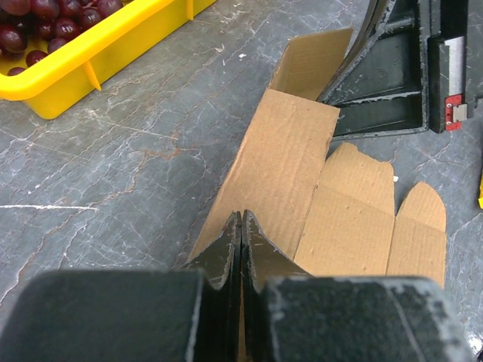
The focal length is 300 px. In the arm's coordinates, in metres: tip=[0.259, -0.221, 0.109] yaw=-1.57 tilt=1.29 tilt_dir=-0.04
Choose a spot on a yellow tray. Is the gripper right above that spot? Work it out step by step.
Yellow tray: at (61, 79)
Where the gripper would land: (224, 254)
Error right in the image ~ -0.132 m
Error up in the image ~ 0.119 m
Image right, in the arm's axes = (cos(yaw), sin(yaw)) = (cos(-1.57), sin(-1.57)) = (0.001, -1.000)
Image up, in the arm's axes = (-sin(yaw), cos(yaw)) = (1.000, 0.001)
Move = error right * image right + error up * image up = -0.132 * (0.001, -1.000) + 0.119 * (1.000, 0.001) = (0.119, 0.132) m
New position = tip + move = (0.259, -0.221) + (0.119, 0.132) = (0.378, -0.089) m
Length of the move = sqrt(0.119**2 + 0.132**2) = 0.178 m
Lined up (within 0.02 m)? 0.178 >= 0.02, so no
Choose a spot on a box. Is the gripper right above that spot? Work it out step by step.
Box: at (324, 211)
Where the gripper would land: (224, 254)
Error right in the image ~ 0.088 m
Error up in the image ~ 0.040 m
Image right, in the arm's axes = (cos(yaw), sin(yaw)) = (cos(-1.57), sin(-1.57)) = (0.001, -1.000)
Image up, in the arm's axes = (-sin(yaw), cos(yaw)) = (1.000, 0.001)
Move = error right * image right + error up * image up = 0.088 * (0.001, -1.000) + 0.040 * (1.000, 0.001) = (0.040, -0.088) m
New position = tip + move = (0.259, -0.221) + (0.040, -0.088) = (0.299, -0.309) m
Length of the move = sqrt(0.040**2 + (-0.088)**2) = 0.097 m
Lined up (within 0.02 m)? 0.097 >= 0.02, so no
